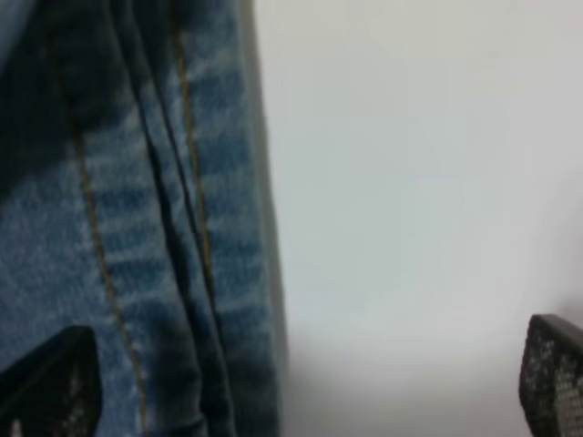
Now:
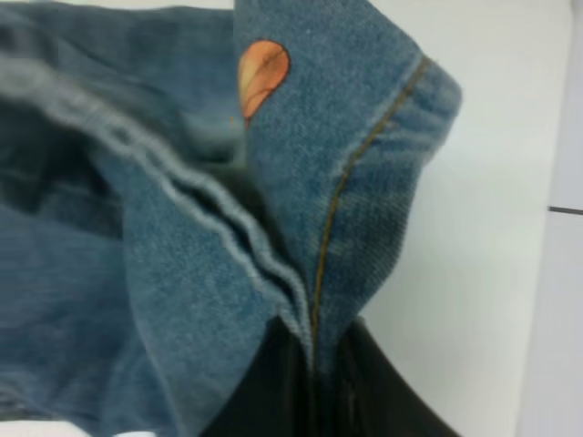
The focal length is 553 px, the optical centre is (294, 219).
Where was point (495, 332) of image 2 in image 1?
out of view
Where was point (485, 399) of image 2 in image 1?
out of view
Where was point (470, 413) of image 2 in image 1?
out of view
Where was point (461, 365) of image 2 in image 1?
out of view
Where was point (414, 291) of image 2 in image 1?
out of view
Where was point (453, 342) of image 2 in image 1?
out of view
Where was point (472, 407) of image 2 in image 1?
out of view
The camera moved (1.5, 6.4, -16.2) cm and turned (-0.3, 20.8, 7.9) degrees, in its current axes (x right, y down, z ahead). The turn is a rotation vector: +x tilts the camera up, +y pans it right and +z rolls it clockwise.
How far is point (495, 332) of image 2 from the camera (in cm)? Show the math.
In image 1: out of view, so can't triangulate
Depth ≈ 42.7 cm
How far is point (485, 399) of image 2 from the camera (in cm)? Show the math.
In image 1: out of view, so can't triangulate
Depth ≈ 42.9 cm
